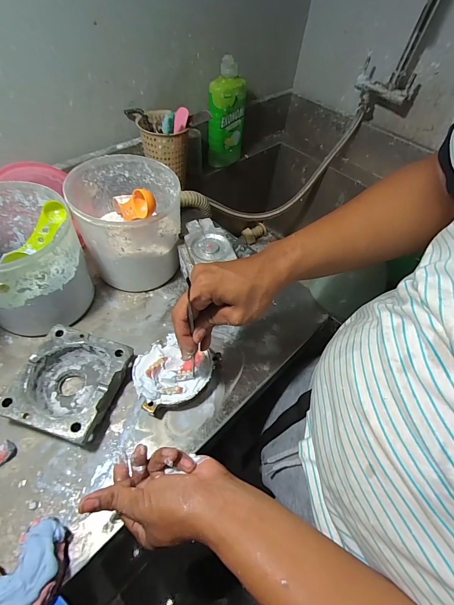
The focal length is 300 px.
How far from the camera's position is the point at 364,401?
252mm

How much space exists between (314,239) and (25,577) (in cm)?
42.6

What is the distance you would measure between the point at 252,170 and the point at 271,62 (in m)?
0.328

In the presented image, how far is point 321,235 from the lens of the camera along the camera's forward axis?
1.133 ft

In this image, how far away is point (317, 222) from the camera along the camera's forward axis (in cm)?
36.0

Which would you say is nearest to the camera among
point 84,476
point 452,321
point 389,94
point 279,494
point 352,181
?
point 452,321

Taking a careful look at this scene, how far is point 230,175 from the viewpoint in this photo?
78.8 cm

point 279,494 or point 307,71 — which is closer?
point 279,494

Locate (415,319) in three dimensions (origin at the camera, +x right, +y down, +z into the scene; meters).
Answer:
(0.149, 0.013, 0.240)

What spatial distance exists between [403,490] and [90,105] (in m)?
0.688

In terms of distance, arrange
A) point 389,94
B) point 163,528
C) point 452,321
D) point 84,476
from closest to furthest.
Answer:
point 452,321, point 163,528, point 84,476, point 389,94

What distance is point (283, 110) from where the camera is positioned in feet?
2.845

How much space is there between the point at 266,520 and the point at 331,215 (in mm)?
319

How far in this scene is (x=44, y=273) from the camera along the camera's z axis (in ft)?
1.211

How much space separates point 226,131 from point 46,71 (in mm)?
362

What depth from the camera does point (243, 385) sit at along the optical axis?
431 millimetres

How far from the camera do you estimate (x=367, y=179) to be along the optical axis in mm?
831

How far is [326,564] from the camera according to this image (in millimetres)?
236

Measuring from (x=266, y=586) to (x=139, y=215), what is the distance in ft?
1.297

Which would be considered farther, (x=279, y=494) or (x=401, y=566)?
(x=279, y=494)

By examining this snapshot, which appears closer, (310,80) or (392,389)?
(392,389)

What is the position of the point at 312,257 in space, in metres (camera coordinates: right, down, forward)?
(0.096, -0.051, 0.341)

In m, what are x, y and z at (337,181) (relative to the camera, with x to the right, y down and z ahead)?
(0.297, -0.323, 0.813)
